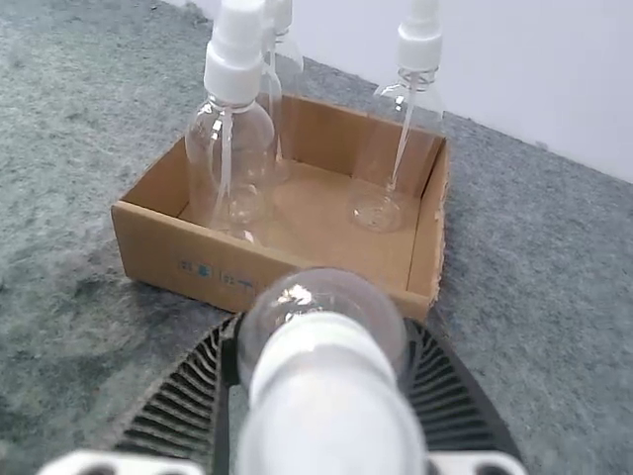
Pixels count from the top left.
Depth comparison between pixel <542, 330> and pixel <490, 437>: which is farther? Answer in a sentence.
Pixel <542, 330> is further.
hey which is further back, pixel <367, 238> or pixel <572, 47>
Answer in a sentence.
Pixel <572, 47> is deeper.
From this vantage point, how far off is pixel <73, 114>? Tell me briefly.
Around 13.9 inches.
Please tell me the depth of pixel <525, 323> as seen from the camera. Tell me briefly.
Around 10.6 inches.
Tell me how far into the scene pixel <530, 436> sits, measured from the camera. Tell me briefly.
Close to 8.5 inches.
